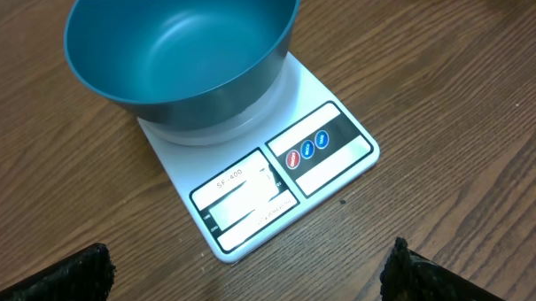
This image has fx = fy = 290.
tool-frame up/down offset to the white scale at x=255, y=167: 3.4 centimetres down
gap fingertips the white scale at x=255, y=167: 13.6 centimetres
